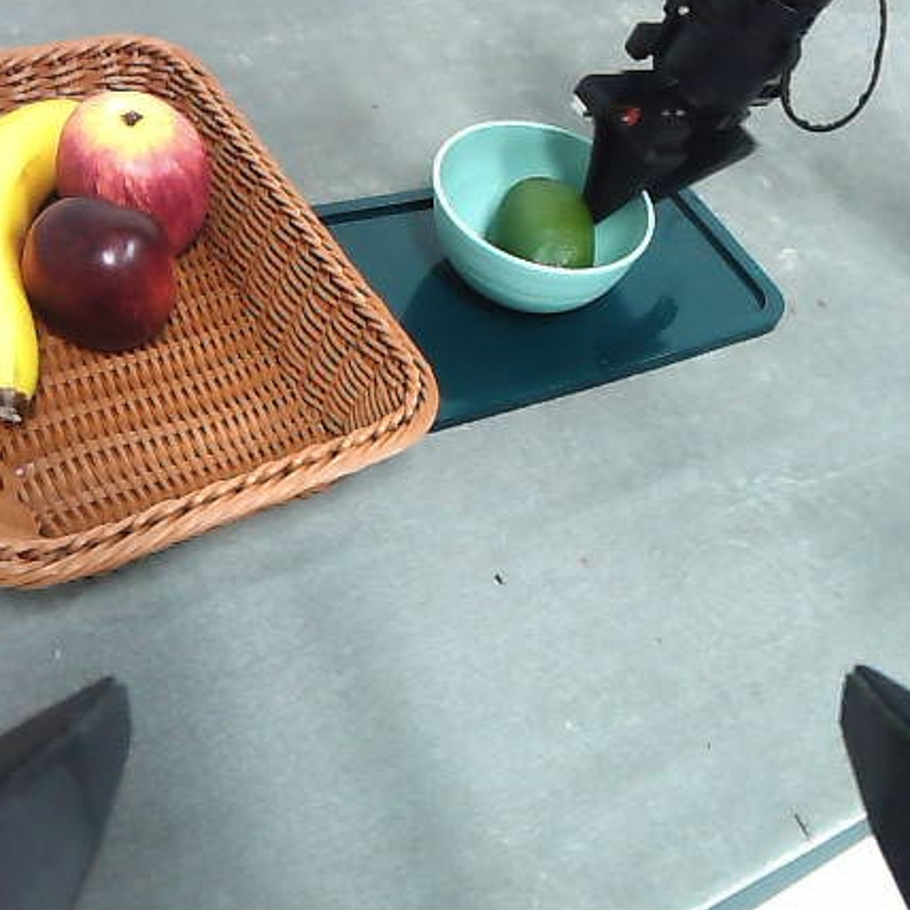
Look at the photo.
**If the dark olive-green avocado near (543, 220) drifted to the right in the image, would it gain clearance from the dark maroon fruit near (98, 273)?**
yes

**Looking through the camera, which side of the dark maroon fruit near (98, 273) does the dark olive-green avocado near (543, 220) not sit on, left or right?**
left

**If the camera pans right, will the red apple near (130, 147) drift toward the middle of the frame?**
no

